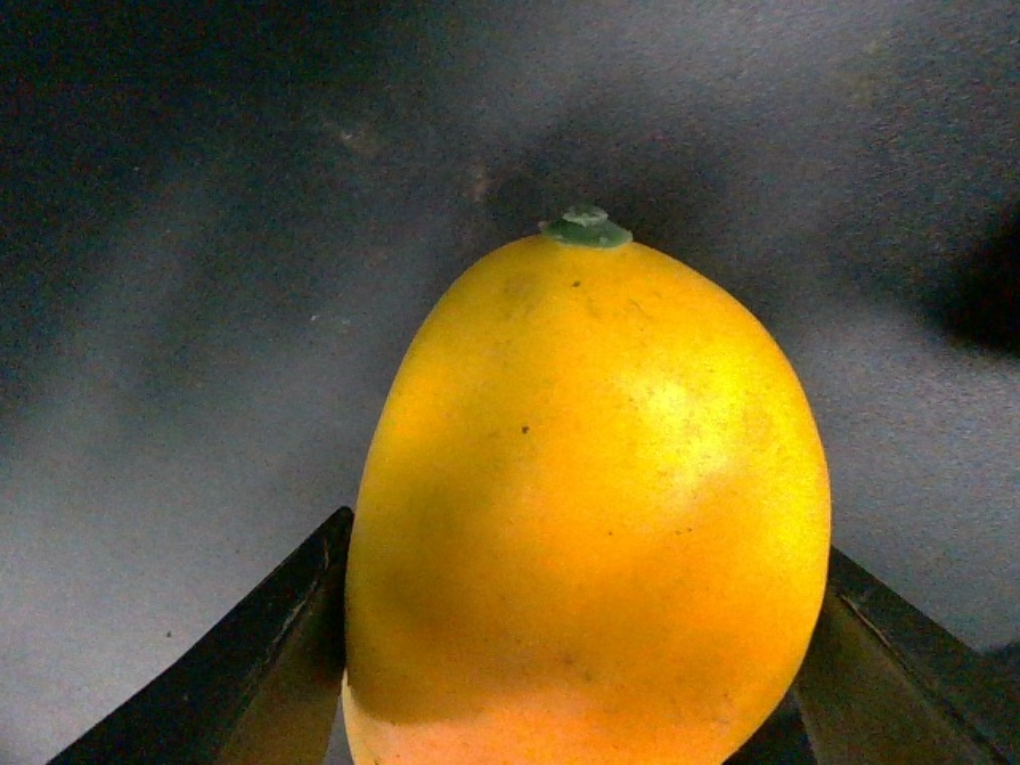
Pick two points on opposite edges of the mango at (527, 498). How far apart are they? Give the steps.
Real size ≈ 5.7 cm
Endpoints: (359, 498), (829, 498)
Size in the image = 829 - 359 = 470 px
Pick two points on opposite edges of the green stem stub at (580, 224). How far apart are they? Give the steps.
Real size ≈ 1.1 cm
Endpoints: (543, 222), (624, 228)
Size in the image = sqrt((624 - 543)^2 + (228 - 222)^2) = 81 px
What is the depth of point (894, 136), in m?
0.09
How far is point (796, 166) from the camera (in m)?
0.10
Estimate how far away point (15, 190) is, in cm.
12.0
